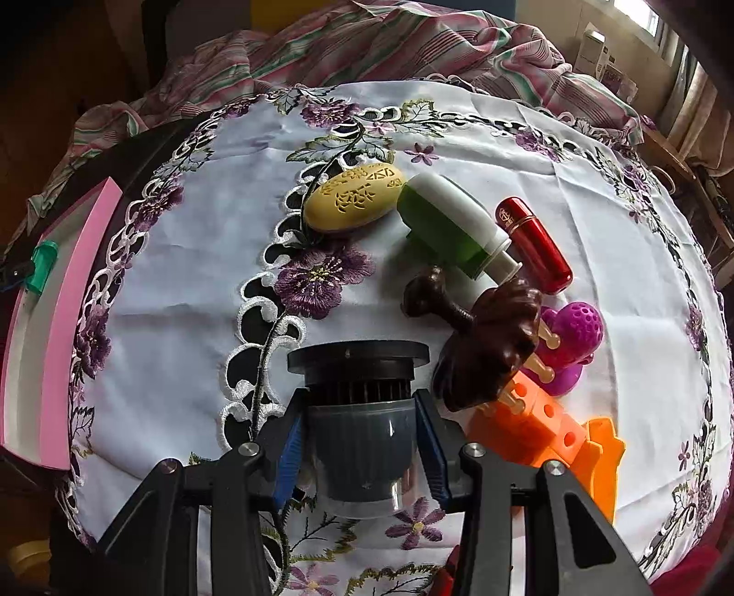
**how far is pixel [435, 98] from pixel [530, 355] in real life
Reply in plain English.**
About 32.2cm apart.

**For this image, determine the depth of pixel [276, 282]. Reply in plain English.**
I'd estimate 16.2cm.

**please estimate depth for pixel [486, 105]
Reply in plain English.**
Around 25.0cm.

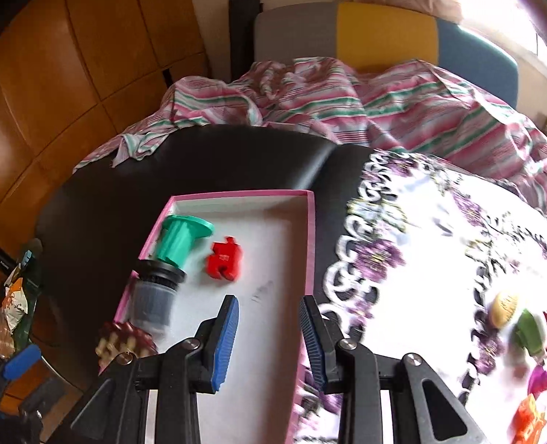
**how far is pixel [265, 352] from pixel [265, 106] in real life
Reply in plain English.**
About 62.7cm apart.

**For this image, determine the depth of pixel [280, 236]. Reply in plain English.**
I'd estimate 25.1cm.

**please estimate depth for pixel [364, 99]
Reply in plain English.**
Around 51.1cm.

